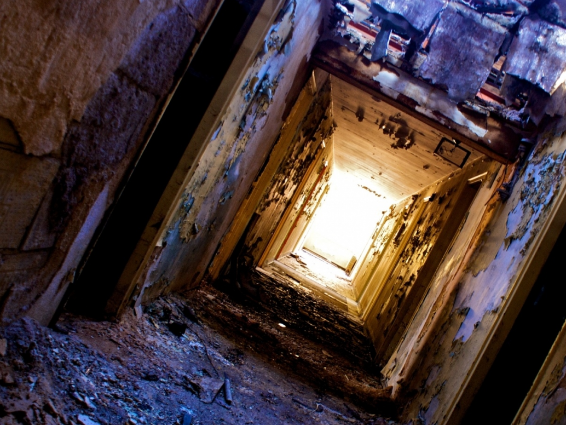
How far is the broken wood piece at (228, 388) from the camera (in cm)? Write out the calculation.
Edge pixels: (225, 375), (229, 405)
Actual size ≈ 18.1 cm
Size in the image = √((229 - 225)² + (405 - 375)²) = 30 px
Focal length ≈ 420 px
Distance from the camera = focal length × actual size / size in the image = 420 × 18.1 / 30 = 253.4 cm
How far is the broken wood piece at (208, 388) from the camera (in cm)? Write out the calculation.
Edge pixels: (189, 381), (223, 381)
Actual size ≈ 20.3 cm
Size in the image = 223 - 189 = 34 px
Distance from the camera = focal length × actual size / size in the image = 420 × 20.3 / 34 = 250.8 cm
